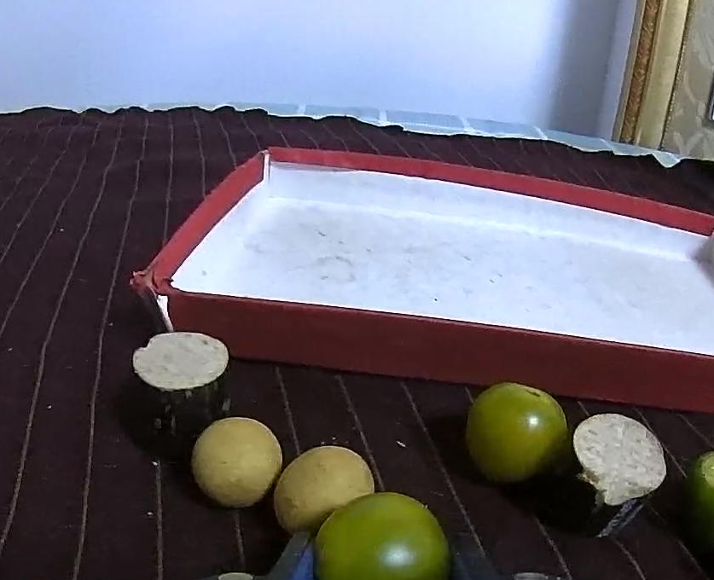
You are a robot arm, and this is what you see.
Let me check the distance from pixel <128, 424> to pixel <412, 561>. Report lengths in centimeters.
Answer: About 12.9 cm
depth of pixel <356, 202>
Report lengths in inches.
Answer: About 15.8 in
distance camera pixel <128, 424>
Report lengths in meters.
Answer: About 0.215 m
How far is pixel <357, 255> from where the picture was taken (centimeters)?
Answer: About 34.6 cm
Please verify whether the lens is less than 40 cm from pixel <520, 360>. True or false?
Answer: True
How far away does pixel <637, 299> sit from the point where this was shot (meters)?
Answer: About 0.329 m
